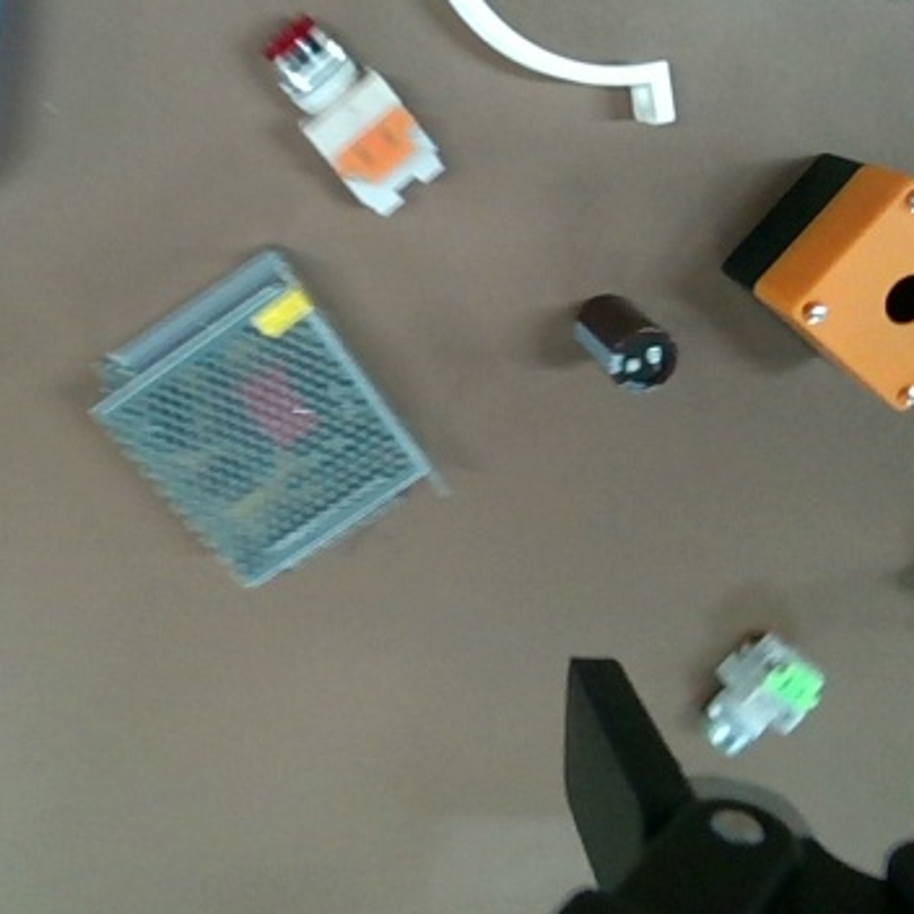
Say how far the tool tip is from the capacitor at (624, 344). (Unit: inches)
11.5 inches
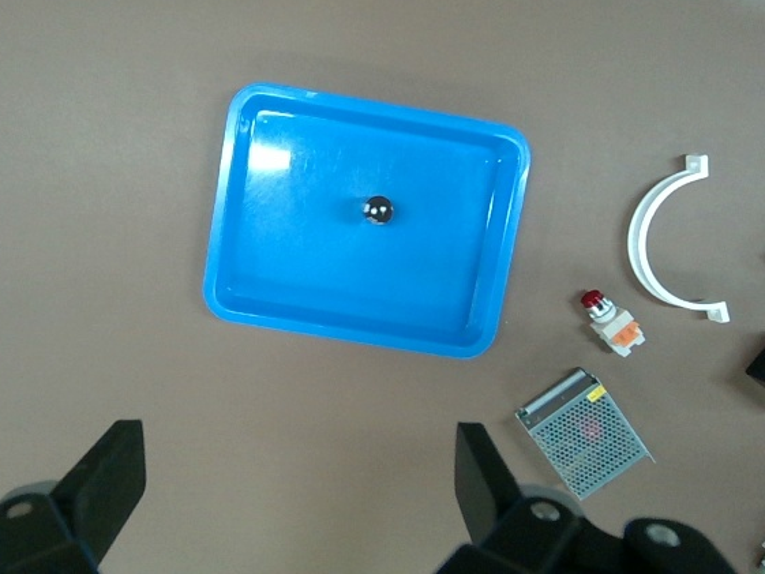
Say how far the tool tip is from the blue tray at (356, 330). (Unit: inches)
17.1 inches
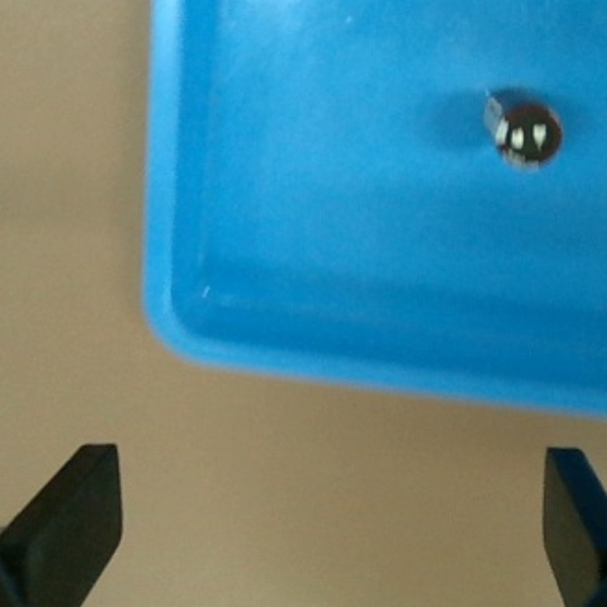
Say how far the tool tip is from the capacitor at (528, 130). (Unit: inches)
7.8 inches
